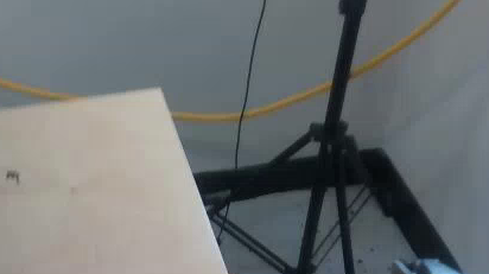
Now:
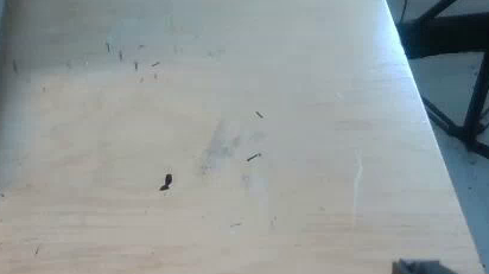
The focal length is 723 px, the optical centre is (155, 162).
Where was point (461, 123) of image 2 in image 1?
[295, 265]
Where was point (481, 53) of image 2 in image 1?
[305, 193]
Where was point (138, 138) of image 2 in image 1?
out of view
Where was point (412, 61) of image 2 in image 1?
[246, 203]
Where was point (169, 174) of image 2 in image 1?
out of view
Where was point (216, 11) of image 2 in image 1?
out of view
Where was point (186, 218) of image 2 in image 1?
out of view
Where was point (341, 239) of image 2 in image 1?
out of view
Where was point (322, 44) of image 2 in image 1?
out of view
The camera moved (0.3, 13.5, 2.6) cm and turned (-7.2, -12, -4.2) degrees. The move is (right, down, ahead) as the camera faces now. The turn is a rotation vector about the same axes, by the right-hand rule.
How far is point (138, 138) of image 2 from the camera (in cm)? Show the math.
Same point in image 1: out of view, so can't triangulate
Estimated depth: about 46.6 cm
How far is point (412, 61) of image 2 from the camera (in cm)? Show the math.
Same point in image 1: (246, 203)
Lens distortion: small
With the camera's turn undone = (246, 203) rotated by (7.2, 12, 4.2) degrees = (406, 124)
Disparity in y = 124 - 61 = 63 px
Pixels from centre = 124 - 162 = -38 px
Depth = (focal length * move down - pixels from centre * move ahead) / disparity = (723 * 13.5 - (-38) * 2.6) / 63 = (9760.5 - (-98.8)) / 63 = 9859.3 / 63 = 156.5 cm
